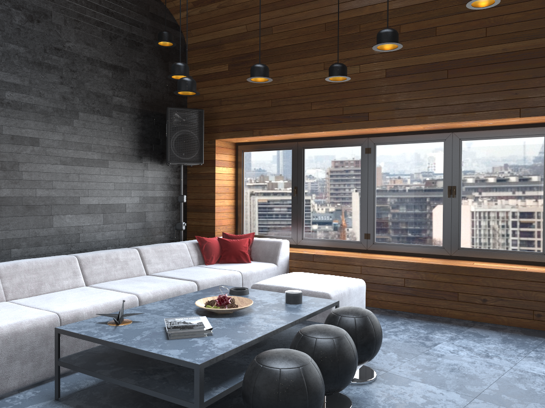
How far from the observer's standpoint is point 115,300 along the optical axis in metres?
3.52

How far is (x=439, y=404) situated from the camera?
9.11 ft

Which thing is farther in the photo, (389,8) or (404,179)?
(404,179)

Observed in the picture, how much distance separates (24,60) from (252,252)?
312cm

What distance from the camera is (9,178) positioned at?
4471mm

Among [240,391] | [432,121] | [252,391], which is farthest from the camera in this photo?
[432,121]

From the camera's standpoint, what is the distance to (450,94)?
470 cm

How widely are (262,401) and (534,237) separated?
12.4ft

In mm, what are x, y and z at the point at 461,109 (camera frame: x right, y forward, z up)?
(1860, 4652, 921)

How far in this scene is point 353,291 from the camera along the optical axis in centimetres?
415

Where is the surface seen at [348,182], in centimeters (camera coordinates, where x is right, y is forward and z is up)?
(93, 580, 25)

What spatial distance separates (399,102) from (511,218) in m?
1.66

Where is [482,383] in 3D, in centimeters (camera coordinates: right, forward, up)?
(137, 308, -118)

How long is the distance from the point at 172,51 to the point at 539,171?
4623 millimetres

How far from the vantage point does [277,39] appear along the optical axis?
5.76 metres

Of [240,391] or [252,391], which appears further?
[240,391]

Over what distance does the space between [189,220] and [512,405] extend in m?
4.67

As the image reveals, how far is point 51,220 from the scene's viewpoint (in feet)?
15.9

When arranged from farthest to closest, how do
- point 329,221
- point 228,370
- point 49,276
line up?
point 329,221 > point 49,276 > point 228,370

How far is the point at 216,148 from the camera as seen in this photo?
20.7 ft

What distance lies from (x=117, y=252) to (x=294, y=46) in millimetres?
3130

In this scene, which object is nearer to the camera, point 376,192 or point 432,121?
point 432,121

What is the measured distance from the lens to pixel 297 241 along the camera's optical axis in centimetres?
617
